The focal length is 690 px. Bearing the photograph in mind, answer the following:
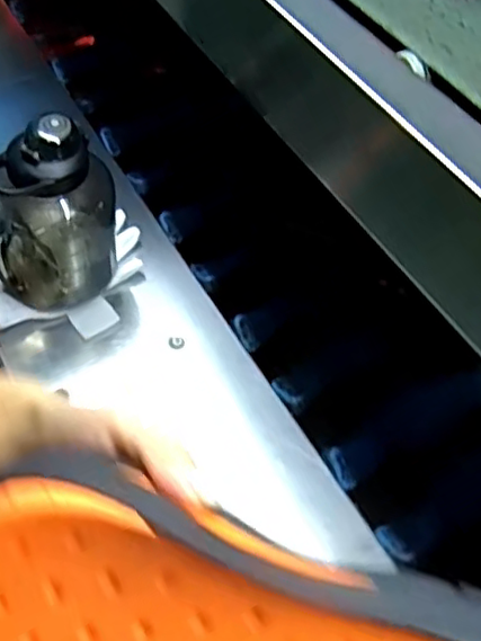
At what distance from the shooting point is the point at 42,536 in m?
0.27

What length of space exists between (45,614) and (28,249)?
1.776 feet

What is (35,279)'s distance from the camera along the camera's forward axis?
76.8 cm

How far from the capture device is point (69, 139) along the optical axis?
24.57 inches

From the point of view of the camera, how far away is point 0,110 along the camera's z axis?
97.7 cm

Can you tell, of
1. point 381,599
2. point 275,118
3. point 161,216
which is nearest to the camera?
point 381,599

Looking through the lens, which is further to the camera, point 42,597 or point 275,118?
point 275,118

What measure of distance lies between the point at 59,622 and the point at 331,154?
1.956 feet

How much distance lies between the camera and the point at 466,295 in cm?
78.3

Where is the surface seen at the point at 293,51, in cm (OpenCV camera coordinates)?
(5.3, -27.7, 67.5)

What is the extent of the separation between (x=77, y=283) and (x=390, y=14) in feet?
1.44

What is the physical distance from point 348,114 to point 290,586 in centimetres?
56.8

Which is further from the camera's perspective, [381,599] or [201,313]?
[201,313]

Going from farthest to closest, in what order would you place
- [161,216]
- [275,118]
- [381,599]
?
[161,216], [275,118], [381,599]

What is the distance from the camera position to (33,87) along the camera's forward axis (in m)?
0.98

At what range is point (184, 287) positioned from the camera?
79.3 centimetres

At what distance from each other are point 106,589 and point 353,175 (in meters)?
0.59

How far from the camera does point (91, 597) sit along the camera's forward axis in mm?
279

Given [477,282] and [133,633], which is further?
[477,282]

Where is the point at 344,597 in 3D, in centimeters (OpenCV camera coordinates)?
(3.7, 9.8, 26.9)

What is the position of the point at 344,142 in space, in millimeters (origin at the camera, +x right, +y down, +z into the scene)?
(115, -202, 752)

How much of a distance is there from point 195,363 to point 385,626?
50.7 cm

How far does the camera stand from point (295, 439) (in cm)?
73.7
